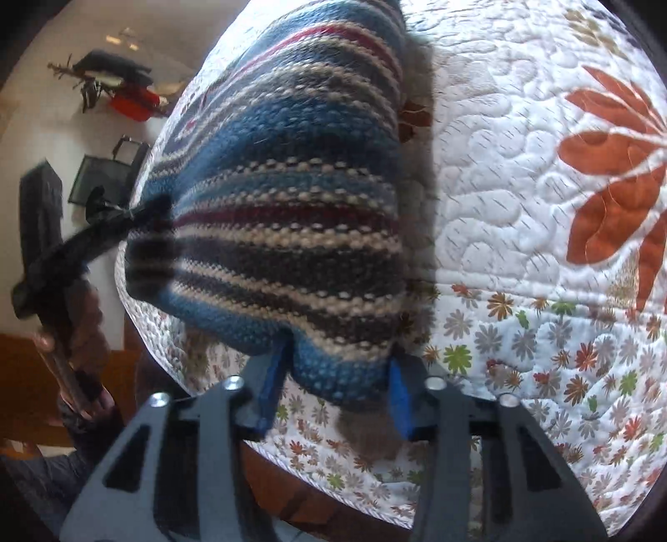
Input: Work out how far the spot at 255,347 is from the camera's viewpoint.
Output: 4.8 inches.
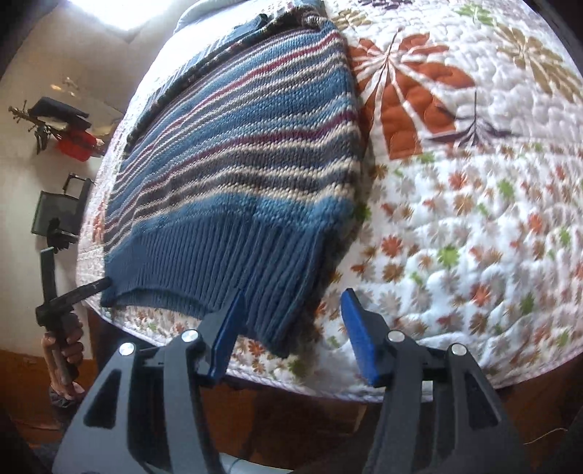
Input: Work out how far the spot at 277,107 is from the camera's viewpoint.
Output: 6.8 inches.
